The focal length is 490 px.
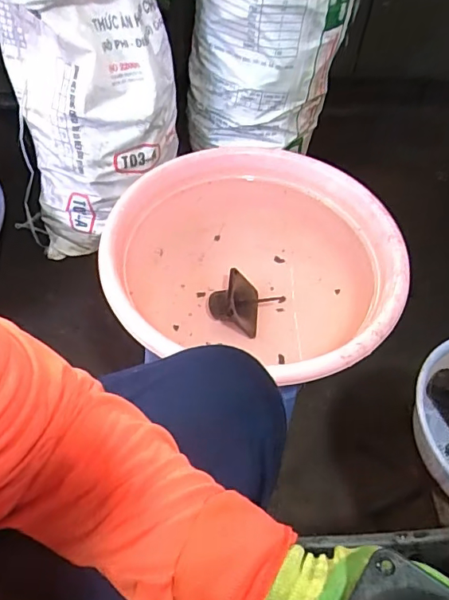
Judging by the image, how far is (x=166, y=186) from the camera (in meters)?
0.80

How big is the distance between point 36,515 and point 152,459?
79mm

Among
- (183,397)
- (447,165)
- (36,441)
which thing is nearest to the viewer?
(36,441)

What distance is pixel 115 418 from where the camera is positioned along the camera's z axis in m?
0.33

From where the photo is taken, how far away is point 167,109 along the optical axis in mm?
1243

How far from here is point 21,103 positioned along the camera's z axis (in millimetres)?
1178

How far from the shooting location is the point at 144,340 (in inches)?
23.72

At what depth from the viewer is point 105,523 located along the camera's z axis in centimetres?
29.5

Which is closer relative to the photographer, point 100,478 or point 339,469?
point 100,478

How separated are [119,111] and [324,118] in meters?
0.92

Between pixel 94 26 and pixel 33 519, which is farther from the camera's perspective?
pixel 94 26

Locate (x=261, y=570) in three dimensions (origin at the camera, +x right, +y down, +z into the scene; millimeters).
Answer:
(22, 158, 283)

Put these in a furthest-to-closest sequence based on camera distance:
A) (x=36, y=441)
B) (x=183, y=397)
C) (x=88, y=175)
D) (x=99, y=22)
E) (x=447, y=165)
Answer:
(x=447, y=165)
(x=88, y=175)
(x=99, y=22)
(x=183, y=397)
(x=36, y=441)

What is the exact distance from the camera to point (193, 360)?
44.6 centimetres

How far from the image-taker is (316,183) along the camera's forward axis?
819mm

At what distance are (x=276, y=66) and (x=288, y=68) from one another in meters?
0.03

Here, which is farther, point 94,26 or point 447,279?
point 447,279

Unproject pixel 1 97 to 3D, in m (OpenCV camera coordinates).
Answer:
(-0.755, -0.685, 1.661)

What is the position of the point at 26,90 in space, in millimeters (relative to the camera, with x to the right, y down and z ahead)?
(-457, -484, 1133)

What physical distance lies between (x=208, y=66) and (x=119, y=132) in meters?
0.33

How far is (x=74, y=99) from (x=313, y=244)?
67.3cm

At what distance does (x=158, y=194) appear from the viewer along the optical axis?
78.6 cm

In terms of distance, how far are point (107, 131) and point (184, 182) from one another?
0.45 meters
